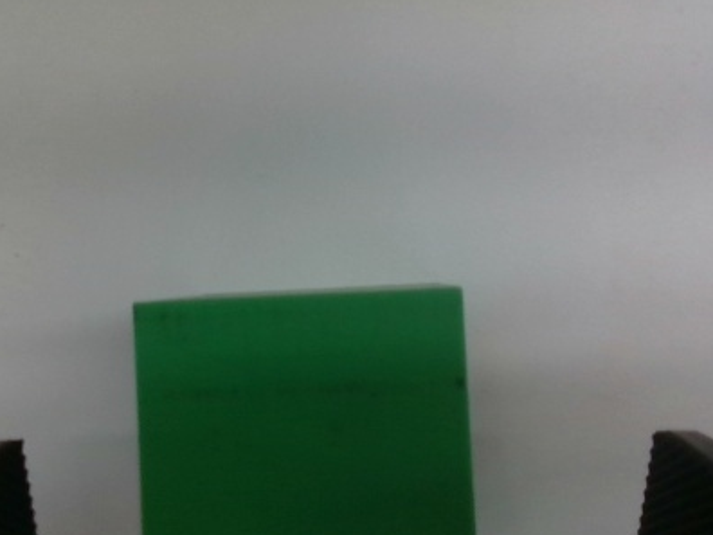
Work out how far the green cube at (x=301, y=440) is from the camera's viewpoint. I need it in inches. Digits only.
4.5

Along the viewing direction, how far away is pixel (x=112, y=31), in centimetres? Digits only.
16.5

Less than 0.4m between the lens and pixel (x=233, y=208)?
yes

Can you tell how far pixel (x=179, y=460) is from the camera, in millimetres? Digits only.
114

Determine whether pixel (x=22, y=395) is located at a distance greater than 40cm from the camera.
no

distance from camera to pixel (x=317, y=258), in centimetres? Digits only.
16.4

